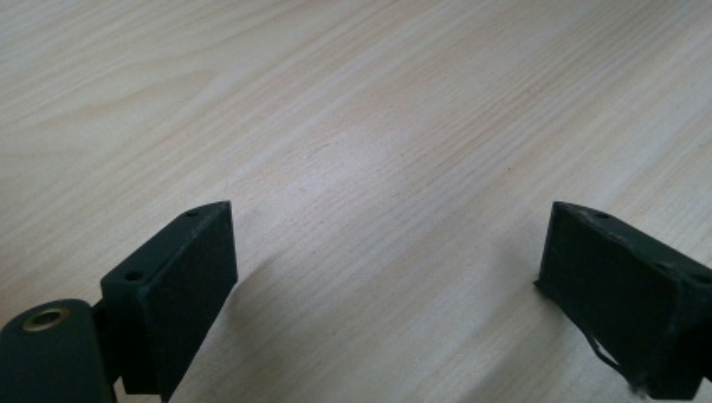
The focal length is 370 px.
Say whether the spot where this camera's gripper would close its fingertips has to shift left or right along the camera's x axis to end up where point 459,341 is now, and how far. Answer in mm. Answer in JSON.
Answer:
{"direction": "right", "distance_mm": 18}

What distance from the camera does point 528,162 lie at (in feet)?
0.393

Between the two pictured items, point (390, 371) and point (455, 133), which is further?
point (455, 133)

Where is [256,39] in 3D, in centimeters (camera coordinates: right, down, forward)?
(-4.2, -6.9, 15.3)

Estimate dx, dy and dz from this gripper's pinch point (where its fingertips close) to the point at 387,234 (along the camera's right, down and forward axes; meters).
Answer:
(0.000, 0.002, -0.003)

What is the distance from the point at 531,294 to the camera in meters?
0.100

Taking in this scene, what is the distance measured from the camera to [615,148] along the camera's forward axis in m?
0.121

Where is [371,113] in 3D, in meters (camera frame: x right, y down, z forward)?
(0.006, -0.032, 0.132)

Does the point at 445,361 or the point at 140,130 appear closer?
the point at 445,361

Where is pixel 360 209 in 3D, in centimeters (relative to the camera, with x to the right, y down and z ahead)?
(0.1, 0.2, 11.4)

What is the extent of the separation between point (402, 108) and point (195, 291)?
0.305 feet

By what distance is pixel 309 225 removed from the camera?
0.112m

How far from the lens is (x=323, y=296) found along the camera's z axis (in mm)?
102

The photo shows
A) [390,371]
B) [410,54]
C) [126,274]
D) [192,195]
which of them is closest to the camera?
[126,274]

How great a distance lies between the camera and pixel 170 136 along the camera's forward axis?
131 mm

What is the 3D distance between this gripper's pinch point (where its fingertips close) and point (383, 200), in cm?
0.8

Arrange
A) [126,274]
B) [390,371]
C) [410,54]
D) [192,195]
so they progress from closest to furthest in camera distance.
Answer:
[126,274], [390,371], [192,195], [410,54]

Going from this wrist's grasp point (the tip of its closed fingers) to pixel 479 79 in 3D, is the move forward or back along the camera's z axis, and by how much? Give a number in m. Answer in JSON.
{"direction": "forward", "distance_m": 0.024}

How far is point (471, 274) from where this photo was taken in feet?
0.339

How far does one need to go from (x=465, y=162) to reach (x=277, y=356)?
0.082 m

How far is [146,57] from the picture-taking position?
151 mm

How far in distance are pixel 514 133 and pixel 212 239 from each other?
102 millimetres

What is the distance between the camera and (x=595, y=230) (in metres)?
0.074

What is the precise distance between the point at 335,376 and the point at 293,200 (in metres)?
0.053

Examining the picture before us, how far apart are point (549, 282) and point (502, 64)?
0.286 ft

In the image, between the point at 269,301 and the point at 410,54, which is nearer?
the point at 269,301

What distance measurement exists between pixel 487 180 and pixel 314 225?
0.057m
